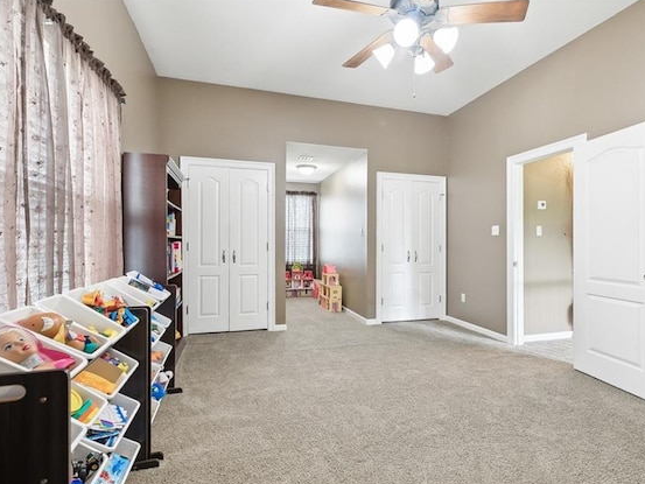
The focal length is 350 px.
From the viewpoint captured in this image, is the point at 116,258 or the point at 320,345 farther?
the point at 320,345

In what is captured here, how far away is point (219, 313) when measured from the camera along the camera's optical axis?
14.0ft

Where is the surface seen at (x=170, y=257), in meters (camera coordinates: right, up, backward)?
(-1.38, -0.14, -3.27)

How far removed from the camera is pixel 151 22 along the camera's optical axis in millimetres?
3091

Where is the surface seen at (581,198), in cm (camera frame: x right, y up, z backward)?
(224, 37, -288)

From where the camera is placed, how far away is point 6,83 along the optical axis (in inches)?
52.3

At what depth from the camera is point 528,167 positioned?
3890 mm

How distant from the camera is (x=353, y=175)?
542 centimetres

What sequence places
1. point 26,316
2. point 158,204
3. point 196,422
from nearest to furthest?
point 26,316, point 196,422, point 158,204

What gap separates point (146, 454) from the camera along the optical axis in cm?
178

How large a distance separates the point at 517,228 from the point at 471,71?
177 cm

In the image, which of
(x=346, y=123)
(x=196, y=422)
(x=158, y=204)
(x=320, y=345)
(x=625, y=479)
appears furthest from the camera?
(x=346, y=123)

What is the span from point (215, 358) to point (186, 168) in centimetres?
220

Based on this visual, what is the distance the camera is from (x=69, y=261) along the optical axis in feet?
5.87

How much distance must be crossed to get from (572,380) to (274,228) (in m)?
3.40

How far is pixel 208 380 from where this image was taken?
2.84m

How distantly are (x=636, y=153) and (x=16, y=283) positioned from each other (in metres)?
3.69

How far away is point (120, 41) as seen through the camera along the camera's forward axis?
2.74 meters

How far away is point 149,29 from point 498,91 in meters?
3.67

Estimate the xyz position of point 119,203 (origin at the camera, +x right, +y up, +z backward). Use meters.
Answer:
(-1.46, 0.28, -2.60)

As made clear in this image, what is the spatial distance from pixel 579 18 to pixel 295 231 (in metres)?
6.15

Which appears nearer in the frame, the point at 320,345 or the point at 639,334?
the point at 639,334
